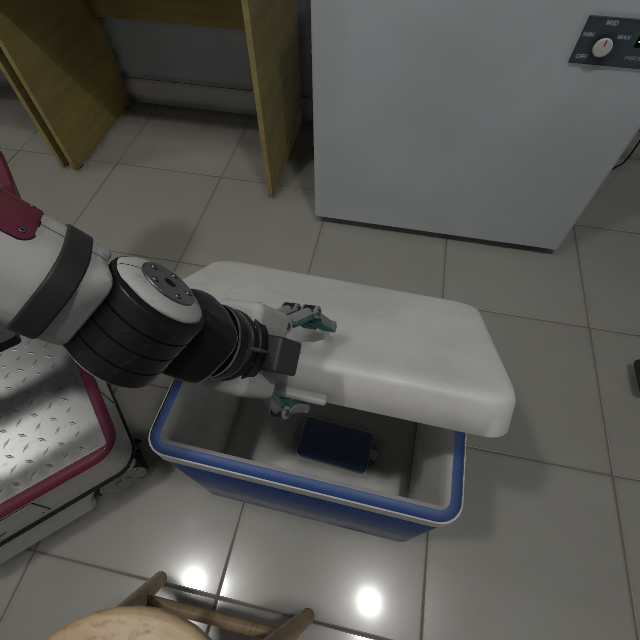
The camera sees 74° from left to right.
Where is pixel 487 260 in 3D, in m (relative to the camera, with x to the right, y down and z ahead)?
(0.516, -0.183, 1.315)

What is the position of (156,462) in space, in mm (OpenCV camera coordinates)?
(-381, 332, 993)

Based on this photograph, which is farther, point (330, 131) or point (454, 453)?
point (330, 131)

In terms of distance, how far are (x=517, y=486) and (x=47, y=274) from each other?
1023 mm

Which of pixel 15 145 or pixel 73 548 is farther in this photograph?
pixel 15 145

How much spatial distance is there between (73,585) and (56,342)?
0.874 meters

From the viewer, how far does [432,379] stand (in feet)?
1.549

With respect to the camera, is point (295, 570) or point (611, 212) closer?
point (295, 570)

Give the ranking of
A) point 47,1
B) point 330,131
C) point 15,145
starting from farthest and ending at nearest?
point 15,145, point 47,1, point 330,131

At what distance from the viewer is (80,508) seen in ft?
2.842

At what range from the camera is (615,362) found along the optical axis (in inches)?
44.26

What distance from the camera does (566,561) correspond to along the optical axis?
34.67 inches

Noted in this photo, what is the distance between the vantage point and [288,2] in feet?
4.168

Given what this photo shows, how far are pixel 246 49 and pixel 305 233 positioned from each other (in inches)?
29.05

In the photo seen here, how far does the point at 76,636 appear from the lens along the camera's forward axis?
1.493ft

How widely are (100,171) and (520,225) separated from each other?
144.3 cm

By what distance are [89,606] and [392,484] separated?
0.656 metres

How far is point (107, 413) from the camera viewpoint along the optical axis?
81.7cm

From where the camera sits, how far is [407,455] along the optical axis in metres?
0.972

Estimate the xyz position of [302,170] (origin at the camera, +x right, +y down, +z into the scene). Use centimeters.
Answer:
(-6.4, -54.3, 154.9)

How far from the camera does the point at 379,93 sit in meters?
1.005

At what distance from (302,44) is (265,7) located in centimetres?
42.2

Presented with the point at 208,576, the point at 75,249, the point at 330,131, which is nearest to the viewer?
the point at 75,249
